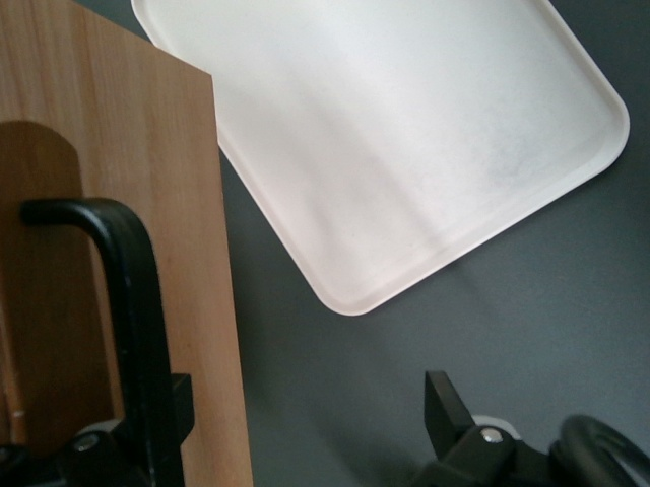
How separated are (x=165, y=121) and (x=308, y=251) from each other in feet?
0.641

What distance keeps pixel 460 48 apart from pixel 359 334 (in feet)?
0.824

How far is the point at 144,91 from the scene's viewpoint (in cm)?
17.1

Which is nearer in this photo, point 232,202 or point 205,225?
point 205,225

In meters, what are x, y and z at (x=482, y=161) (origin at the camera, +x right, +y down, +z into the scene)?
(0.119, -0.064, 0.303)

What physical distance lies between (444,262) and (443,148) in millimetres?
92

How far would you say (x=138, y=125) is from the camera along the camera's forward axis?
165 mm

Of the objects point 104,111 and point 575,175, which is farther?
point 575,175

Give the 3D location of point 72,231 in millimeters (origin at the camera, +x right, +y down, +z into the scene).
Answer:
(-85, -4, 129)

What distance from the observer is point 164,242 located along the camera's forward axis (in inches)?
6.77

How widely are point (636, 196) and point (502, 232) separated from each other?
9.2 cm

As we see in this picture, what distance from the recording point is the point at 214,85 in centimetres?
36.3

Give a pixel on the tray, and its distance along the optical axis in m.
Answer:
(406, 141), 0.318 m

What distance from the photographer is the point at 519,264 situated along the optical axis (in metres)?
0.306

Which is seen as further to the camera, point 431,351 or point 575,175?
point 431,351

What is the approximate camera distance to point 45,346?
0.116 metres

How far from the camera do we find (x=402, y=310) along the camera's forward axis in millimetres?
341

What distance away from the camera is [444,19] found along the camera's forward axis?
0.297 m
